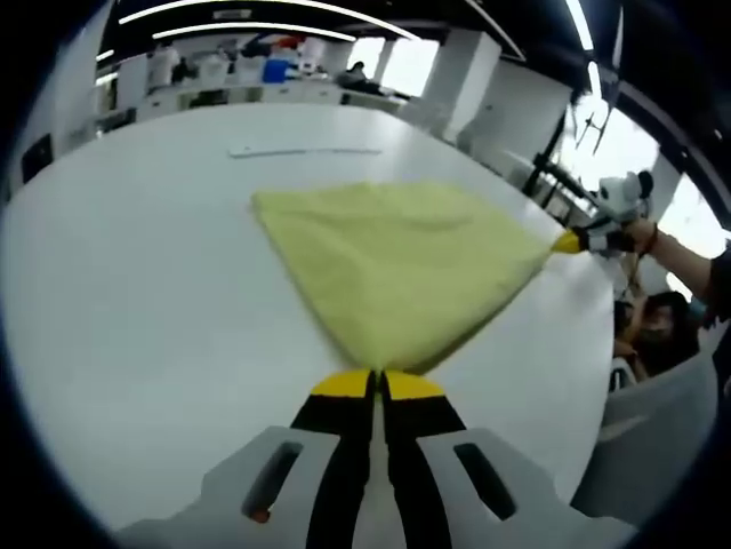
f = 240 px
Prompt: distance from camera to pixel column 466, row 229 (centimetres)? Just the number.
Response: 29.2

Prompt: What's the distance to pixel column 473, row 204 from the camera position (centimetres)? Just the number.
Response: 37.5

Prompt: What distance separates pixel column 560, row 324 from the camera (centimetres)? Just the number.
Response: 22.1

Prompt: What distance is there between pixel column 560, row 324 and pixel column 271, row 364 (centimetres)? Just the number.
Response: 29.6

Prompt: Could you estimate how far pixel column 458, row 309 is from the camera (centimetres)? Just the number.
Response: 18.2

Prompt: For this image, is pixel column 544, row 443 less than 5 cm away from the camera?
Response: no

